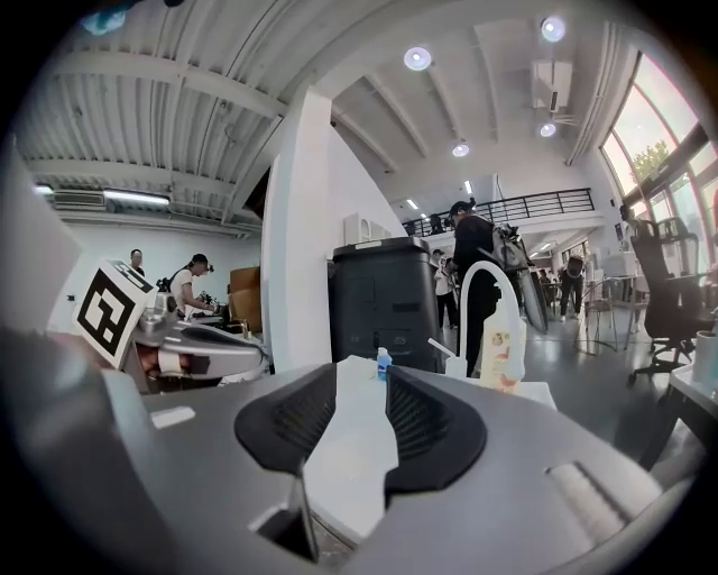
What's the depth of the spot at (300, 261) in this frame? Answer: It's 76.0 cm away.
